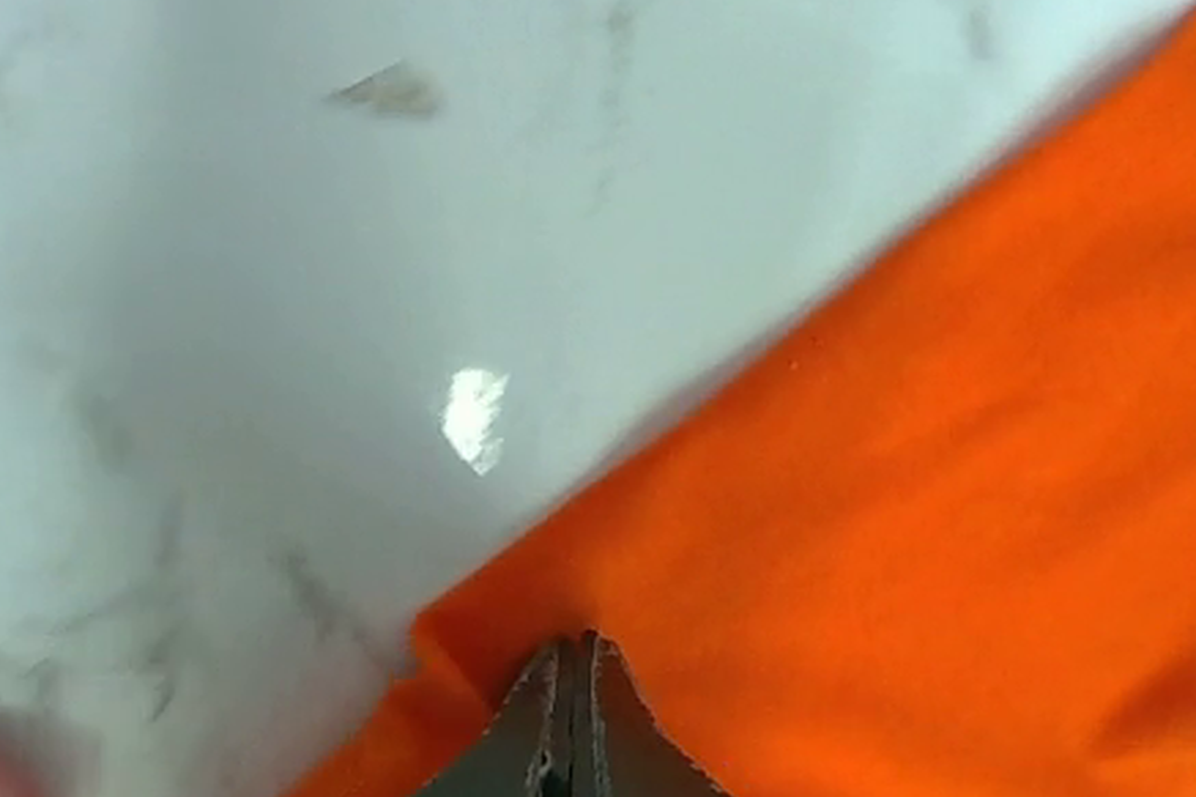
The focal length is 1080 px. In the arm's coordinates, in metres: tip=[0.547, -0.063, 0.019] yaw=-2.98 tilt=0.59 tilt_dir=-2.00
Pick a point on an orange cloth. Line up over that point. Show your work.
Orange cloth: pixel (1046, 568)
Spot straight below the gripper: (567, 657)
Gap right in the image ≈ 0.079 m
Gap up in the image ≈ 0.002 m
Image right, in the arm's axes = (cos(yaw), sin(yaw)) = (cos(-2.98), sin(-2.98)) = (-0.987, -0.161)
Image up, in the arm's axes = (-sin(yaw), cos(yaw)) = (0.161, -0.987)
Move = gap right · image right + gap up · image up = 0.079 · (-0.987, -0.161) + 0.002 · (0.161, -0.987) = (-0.078, -0.015) m
Goal = tip + move = (0.547, -0.063) + (-0.078, -0.015) = (0.469, -0.078) m
Distance to move = √((-0.078)² + (-0.015)²) = 0.079 m
Already lined up (within 0.02 m)? 0.079 ≥ 0.02, so no
